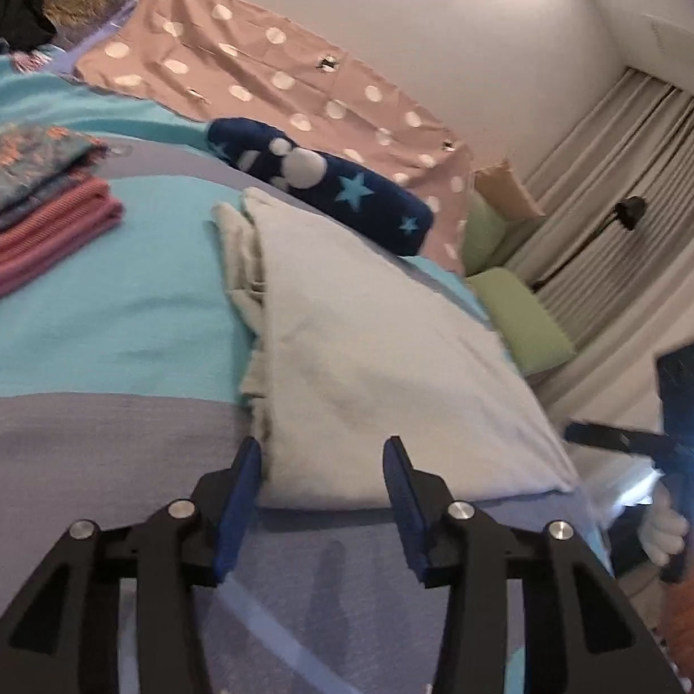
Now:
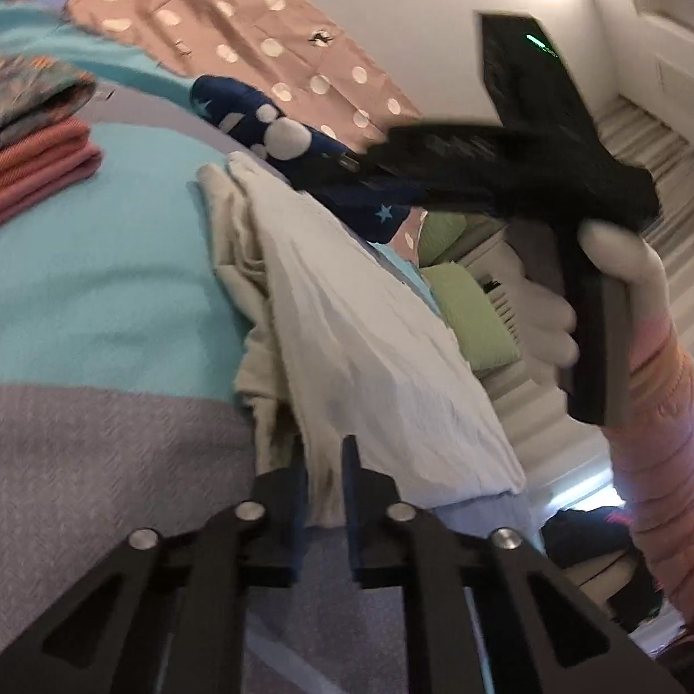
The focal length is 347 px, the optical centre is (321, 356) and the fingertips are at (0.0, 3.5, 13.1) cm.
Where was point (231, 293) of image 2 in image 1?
[241, 312]
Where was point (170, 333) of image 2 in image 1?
[186, 348]
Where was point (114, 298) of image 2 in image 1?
[137, 321]
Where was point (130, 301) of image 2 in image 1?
[151, 323]
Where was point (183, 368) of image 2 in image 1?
[195, 376]
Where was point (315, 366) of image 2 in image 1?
[310, 370]
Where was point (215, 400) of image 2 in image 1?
[222, 402]
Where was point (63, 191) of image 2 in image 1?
[95, 239]
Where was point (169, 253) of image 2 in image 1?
[186, 282]
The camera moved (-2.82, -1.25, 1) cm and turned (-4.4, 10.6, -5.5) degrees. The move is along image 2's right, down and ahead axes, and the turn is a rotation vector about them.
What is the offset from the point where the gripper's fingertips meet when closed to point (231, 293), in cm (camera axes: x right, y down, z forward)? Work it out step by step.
Match in image 1: (241, 312)
Lens distortion: small
Without the rotation = (241, 312) rotated by (4.4, -10.6, 5.5) degrees = (174, 270)
Disparity in x = 174 - 231 = -57 px
Pixels from centre = 174 - 321 = -147 px
Depth = (focal length * move right - pixels from centre * move ahead) / disparity = (347 * (-2.82) - (-147) * 1) / (-57) = (-978.54 - (-147)) / (-57) = -831.54 / (-57) = 14.6 cm
Right of the camera ≈ -3.9 cm
Down from the camera ≈ -2.8 cm
From the fingertips = (right, down, depth) - fingertips = (-3.9, -2.8, 14.6) - (0.0, 3.5, 13.1) = (-3.9, -6.3, 1.5) cm
Is that point where the fingertips would close? no
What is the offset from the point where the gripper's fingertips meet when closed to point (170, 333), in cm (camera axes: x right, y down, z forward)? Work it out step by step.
Match in image 1: (186, 348)
Lens distortion: small
Without the rotation = (186, 348) rotated by (4.4, -10.6, 5.5) degrees = (107, 302)
Disparity in x = 107 - 170 = -63 px
Pixels from centre = 107 - 321 = -214 px
Depth = (focal length * move right - pixels from centre * move ahead) / disparity = (347 * (-2.82) - (-214) * 1) / (-63) = (-978.54 - (-214)) / (-63) = -764.54 / (-63) = 12.1 cm
Right of the camera ≈ -5.6 cm
Down from the camera ≈ -0.9 cm
From the fingertips = (right, down, depth) - fingertips = (-5.6, -0.9, 12.1) - (0.0, 3.5, 13.1) = (-5.6, -4.4, -1.0) cm
Is that point where the fingertips would close? no
